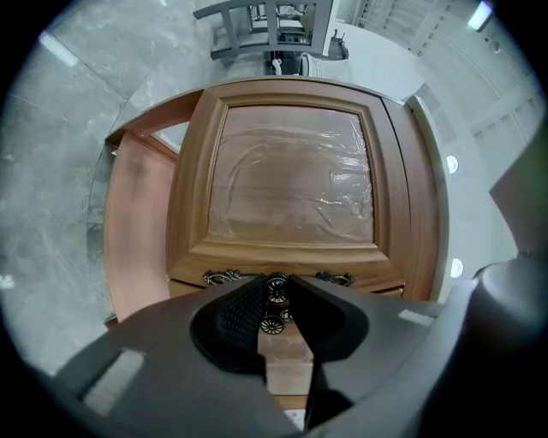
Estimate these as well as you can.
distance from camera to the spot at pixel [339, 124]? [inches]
5.5
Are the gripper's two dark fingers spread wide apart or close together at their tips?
The fingertips are close together.
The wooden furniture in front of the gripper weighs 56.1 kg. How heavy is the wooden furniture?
56.1 kg
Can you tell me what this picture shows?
A gripper with dark fingers is in front of a piece of wooden furniture with a framed panel and ornate dark metal handles, in a room with a grey floor.
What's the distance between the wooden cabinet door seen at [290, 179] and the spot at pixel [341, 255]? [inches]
3.8
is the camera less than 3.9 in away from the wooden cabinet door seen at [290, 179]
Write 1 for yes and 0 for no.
0
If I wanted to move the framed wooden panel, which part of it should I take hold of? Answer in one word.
Handle
